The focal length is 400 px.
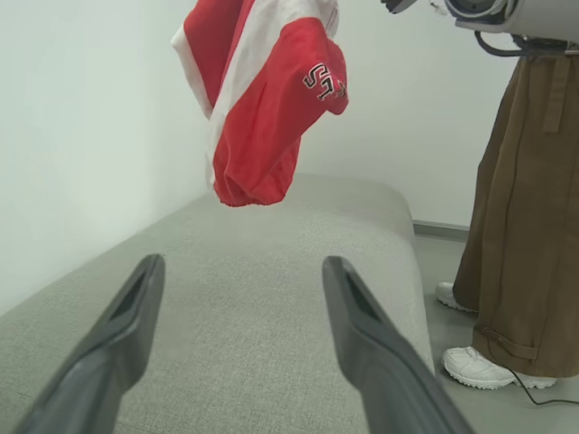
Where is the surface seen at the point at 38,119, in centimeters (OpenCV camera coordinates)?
(-35.0, -13.9, 52.3)

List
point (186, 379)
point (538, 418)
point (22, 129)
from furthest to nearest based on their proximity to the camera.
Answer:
point (538, 418) > point (22, 129) > point (186, 379)

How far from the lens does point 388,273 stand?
0.58 meters

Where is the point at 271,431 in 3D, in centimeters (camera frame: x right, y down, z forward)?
(-1.4, 18.6, 32.6)

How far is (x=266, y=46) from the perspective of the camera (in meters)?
0.28

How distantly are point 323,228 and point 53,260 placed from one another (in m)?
0.47

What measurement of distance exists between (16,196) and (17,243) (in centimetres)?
6.7

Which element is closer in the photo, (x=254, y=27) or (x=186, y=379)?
(x=254, y=27)

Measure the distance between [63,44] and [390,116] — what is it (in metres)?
1.08

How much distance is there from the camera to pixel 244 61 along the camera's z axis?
0.926 ft

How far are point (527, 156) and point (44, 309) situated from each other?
0.81 metres

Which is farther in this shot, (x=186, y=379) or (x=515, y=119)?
(x=515, y=119)

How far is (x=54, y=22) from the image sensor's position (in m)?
0.53

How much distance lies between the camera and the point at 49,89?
532mm

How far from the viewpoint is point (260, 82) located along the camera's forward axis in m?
0.28

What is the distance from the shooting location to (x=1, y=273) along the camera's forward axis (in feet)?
1.61

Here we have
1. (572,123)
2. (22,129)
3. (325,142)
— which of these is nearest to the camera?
(22,129)

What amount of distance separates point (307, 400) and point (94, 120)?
21.60 inches

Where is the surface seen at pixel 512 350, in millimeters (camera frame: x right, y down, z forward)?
(457, 275, 828)

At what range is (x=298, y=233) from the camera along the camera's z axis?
2.369ft

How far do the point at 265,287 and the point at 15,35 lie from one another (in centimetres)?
45.4

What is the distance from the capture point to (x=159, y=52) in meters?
0.77

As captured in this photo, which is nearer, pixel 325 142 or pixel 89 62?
pixel 89 62
